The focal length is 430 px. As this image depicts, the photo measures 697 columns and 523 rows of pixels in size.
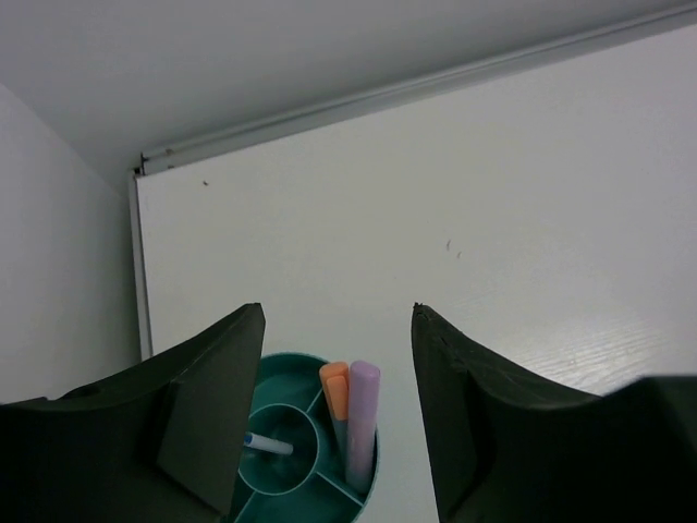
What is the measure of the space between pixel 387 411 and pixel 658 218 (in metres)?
0.376

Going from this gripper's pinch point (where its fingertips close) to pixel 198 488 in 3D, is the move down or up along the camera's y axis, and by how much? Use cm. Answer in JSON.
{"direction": "down", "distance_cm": 2.9}

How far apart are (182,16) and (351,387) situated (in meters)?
0.431

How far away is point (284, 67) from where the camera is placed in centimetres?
55.1

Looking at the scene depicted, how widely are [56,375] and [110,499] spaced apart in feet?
1.481

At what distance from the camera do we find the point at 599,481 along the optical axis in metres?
0.042

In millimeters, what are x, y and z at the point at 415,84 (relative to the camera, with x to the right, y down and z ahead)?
(89, -251, 602)

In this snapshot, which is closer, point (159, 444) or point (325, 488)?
point (159, 444)

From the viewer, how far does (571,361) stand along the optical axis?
42.6 centimetres

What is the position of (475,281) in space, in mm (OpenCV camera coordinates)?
(135, 22, 468)

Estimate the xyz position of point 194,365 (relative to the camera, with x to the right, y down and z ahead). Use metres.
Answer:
(-0.034, 0.022, 0.090)

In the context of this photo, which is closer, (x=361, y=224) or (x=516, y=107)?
(x=361, y=224)

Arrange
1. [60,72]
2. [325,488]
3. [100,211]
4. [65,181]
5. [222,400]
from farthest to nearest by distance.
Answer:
[100,211] > [65,181] > [60,72] > [325,488] > [222,400]

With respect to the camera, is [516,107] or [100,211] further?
[100,211]

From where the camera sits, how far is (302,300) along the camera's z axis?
0.474 meters

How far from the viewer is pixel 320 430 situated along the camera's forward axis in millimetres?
320

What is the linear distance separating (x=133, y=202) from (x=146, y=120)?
0.367 ft

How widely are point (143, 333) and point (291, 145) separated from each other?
11.58 inches

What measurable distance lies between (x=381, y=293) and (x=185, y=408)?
394 mm

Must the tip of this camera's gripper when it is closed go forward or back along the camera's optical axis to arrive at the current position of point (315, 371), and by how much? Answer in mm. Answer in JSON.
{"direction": "forward", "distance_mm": 232}

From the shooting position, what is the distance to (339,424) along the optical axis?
335mm

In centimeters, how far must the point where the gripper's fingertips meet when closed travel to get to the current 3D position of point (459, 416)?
7.3

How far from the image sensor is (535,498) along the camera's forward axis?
0.185ft

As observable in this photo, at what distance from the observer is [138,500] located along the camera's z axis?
6.9 cm

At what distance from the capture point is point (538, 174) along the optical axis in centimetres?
51.6

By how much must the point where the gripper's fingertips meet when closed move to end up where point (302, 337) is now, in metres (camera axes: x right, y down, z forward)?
(-0.047, 0.062, 0.308)

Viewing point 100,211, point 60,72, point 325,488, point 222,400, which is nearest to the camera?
point 222,400
